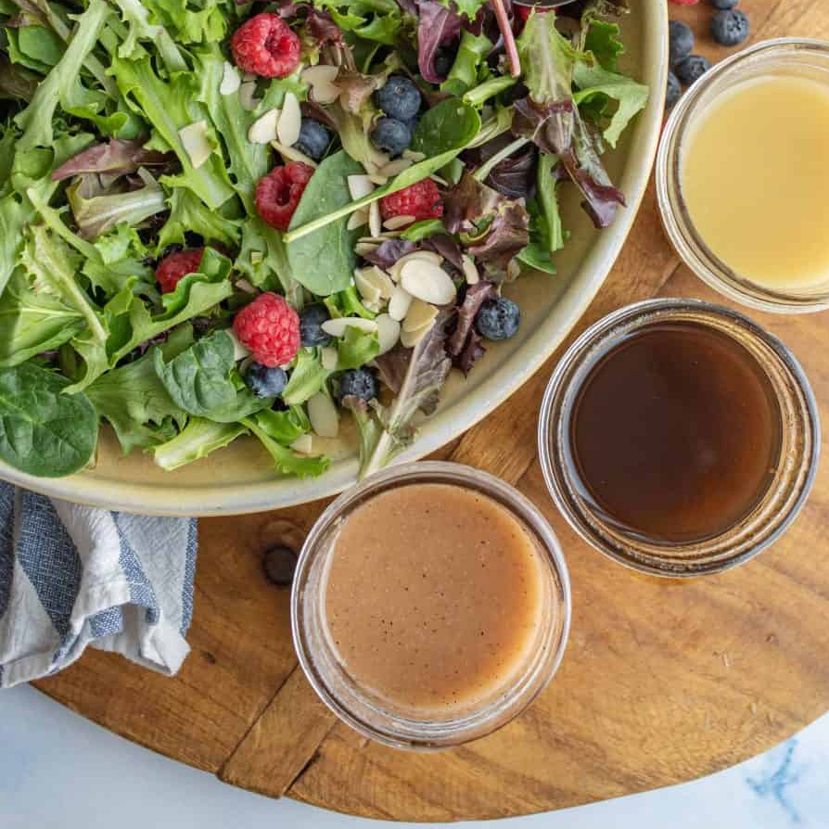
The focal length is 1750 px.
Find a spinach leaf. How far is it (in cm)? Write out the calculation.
Location: (333, 238)
Edge pixels: (318, 294), (333, 154)
Size in pixels = √((333 − 318)² + (294 − 154)²) = 141 px
Actual size ≈ 3.7 cm
Depth = focal length × actual size ÷ size in pixels = 1750 × 3.7 ÷ 141 = 45.9 cm
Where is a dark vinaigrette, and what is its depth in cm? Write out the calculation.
Location: (675, 432)
Edge pixels: (656, 538), (697, 325)
Size in pixels = √((697 − 656)² + (538 − 325)²) = 217 px
Actual size ≈ 6.4 cm
Depth = focal length × actual size ÷ size in pixels = 1750 × 6.4 ÷ 217 = 51.6 cm
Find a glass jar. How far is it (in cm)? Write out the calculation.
Location: (376, 706)
Edge pixels: (311, 683), (558, 544)
Size in pixels = √((558 − 311)² + (683 − 544)²) = 283 px
Actual size ≈ 8.1 cm
Depth = focal length × actual size ÷ size in pixels = 1750 × 8.1 ÷ 283 = 50.1 cm
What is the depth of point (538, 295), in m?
0.465
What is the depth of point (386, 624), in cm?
51.1
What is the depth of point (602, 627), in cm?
50.3
